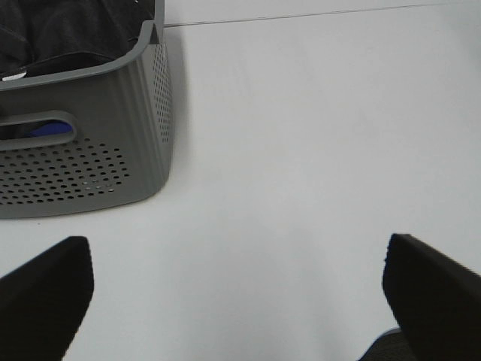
Compared with the jaws, the grey perforated basket seen at (113, 150) is off to the left.
The axial distance from the jaws to the grey perforated basket seen at (113, 150) is 23.5 centimetres.
